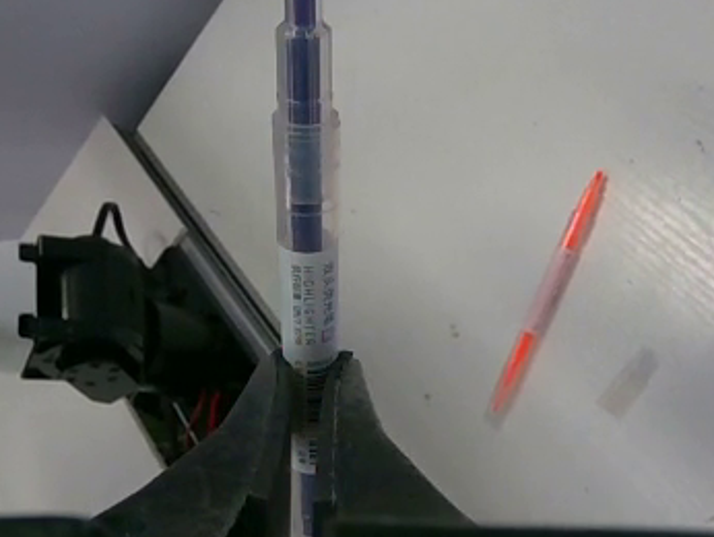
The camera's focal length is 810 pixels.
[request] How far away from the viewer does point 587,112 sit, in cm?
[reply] Approx. 44.5 cm.
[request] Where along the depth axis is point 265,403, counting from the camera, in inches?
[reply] Approx. 4.6 in.
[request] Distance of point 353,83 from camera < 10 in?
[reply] No.
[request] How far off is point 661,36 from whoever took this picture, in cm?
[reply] Approx. 43.0 cm.
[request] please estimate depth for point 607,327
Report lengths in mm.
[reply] Approx. 405 mm.
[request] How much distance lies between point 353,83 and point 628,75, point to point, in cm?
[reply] Approx. 19.9 cm.
